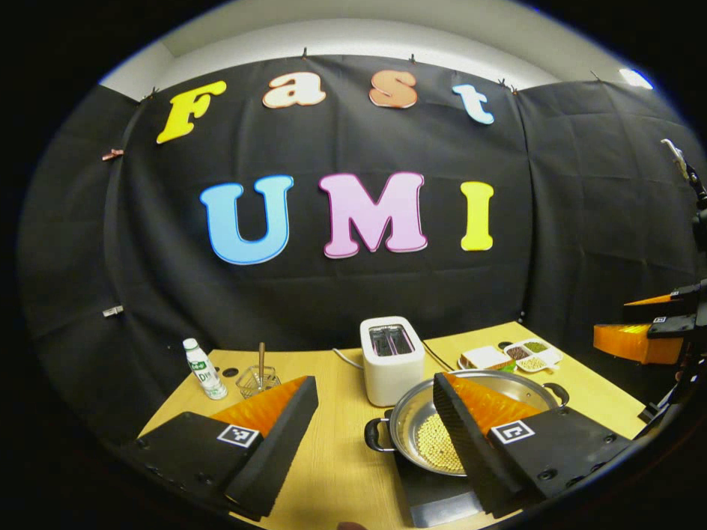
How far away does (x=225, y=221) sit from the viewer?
29.19 inches

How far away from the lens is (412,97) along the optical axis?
732 mm

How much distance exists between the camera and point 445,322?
0.90 meters

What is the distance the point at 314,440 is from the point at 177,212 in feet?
2.98

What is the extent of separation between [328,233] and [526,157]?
101.4 cm

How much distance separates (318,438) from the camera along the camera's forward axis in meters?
0.37

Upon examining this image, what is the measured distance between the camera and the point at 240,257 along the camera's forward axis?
0.77 meters

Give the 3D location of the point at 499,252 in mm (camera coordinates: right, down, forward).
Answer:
(605, -62, 878)

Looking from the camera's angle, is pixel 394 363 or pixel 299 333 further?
pixel 299 333

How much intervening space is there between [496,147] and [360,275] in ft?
2.84

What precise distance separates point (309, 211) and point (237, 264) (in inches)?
12.73

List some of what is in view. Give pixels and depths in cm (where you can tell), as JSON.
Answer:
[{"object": "wire holder", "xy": [258, 380]}, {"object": "bottle", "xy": [204, 370], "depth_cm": 45.0}, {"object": "table", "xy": [335, 473]}]

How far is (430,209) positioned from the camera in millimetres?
822

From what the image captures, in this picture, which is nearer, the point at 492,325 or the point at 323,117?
the point at 323,117

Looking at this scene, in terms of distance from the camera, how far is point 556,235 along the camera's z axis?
796 millimetres

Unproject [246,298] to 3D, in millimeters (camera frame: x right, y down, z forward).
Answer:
(-382, 130, 792)

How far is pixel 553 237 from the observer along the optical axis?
81.0 cm

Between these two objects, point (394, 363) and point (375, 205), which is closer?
point (394, 363)
